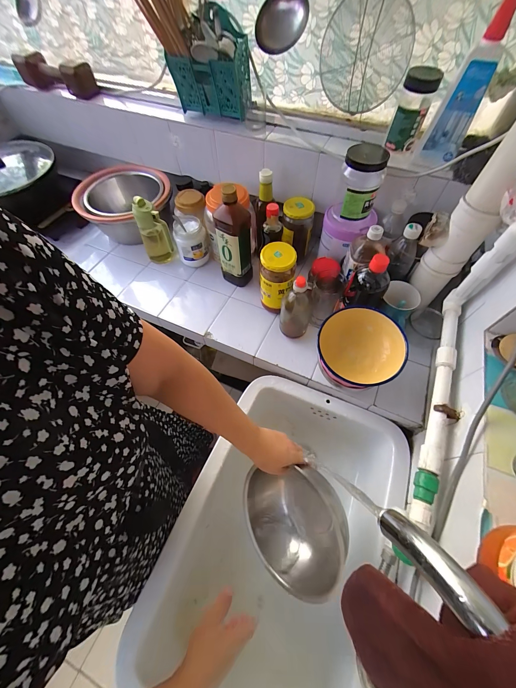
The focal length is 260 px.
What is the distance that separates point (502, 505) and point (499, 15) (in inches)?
28.61

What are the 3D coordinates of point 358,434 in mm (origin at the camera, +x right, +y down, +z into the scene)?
(279, 251, 729)

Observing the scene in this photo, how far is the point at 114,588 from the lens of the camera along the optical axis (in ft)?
1.223

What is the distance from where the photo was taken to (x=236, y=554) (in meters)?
0.606

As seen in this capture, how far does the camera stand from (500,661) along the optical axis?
123mm

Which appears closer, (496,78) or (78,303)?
(78,303)

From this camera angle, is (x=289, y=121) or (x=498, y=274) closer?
(x=498, y=274)

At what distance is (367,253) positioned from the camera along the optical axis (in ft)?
1.949

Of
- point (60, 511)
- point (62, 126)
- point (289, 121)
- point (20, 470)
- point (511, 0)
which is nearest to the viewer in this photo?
point (20, 470)

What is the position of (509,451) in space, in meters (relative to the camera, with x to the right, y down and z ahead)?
(0.358, 0.154, 0.376)

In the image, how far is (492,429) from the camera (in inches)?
15.48

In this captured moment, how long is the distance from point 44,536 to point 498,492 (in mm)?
517

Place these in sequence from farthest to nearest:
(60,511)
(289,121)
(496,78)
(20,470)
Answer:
(289,121) → (496,78) → (60,511) → (20,470)

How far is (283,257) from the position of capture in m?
0.597

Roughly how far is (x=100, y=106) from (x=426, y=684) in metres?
1.338

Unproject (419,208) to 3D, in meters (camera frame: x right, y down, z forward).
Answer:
(0.386, -0.322, 0.629)

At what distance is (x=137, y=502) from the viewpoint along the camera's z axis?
375mm

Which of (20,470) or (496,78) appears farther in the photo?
(496,78)

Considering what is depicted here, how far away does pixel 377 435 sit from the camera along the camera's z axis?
701 millimetres

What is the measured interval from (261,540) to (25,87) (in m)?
1.569

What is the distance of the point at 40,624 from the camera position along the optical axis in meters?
0.205

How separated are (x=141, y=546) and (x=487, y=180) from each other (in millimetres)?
810

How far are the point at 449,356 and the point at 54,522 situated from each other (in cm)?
63.2
